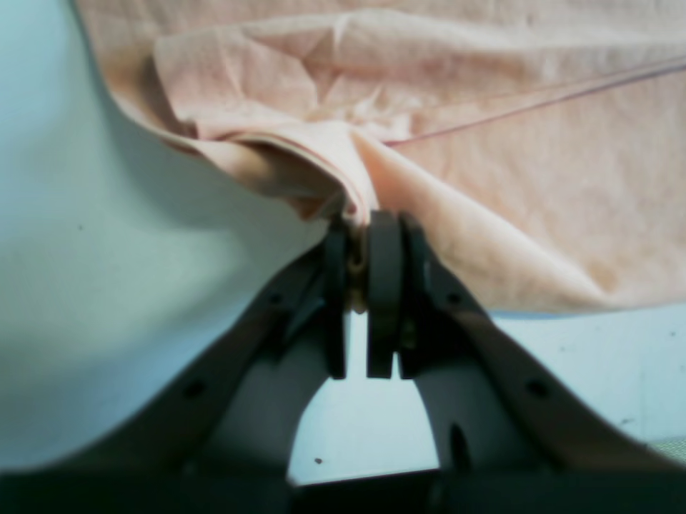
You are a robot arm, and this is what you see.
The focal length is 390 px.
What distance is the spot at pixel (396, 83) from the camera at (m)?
Roughly 0.127 metres.
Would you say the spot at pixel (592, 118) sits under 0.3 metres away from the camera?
Yes
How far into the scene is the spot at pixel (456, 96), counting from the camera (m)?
Approximately 0.127 metres.
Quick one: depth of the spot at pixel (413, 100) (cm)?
The camera is 12.8 centimetres from the spot at pixel (413, 100).
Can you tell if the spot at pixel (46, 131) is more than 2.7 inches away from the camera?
Yes
